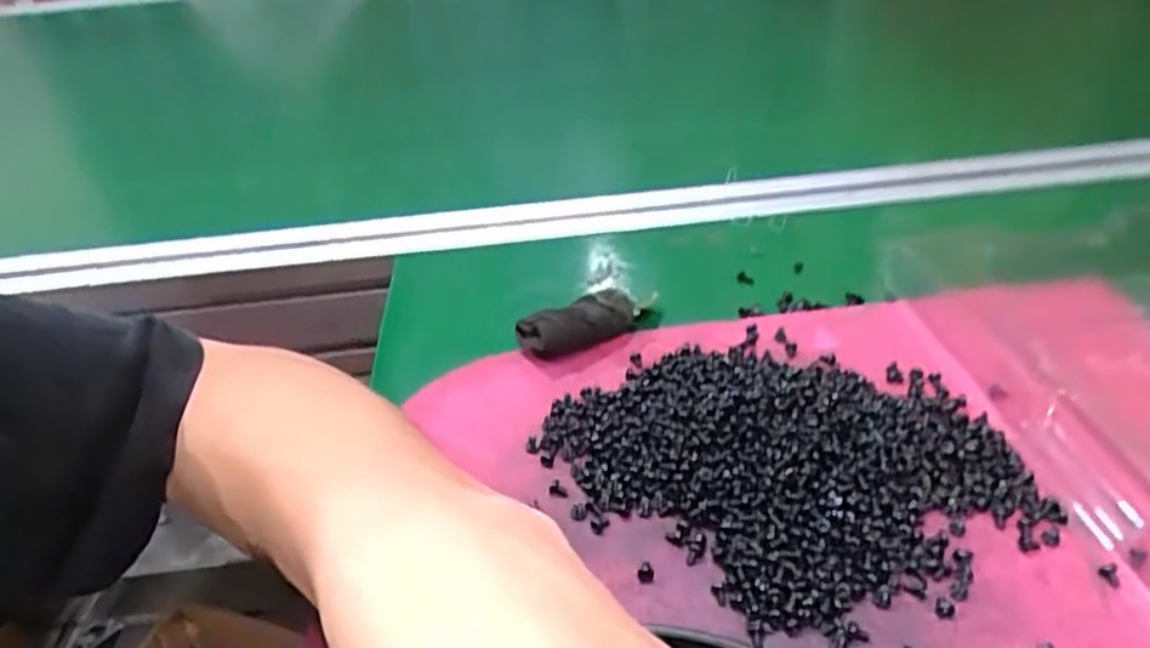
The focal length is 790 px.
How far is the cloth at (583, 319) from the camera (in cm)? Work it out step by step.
Edge pixels: (518, 345), (635, 303)
Actual span ~ 5.2 cm
Span in the image = sqrt((635 - 518)**2 + (345 - 303)**2) = 124 px
Depth = focal length * actual span / span in the image = 790 * 5.2 / 124 = 33.1 cm
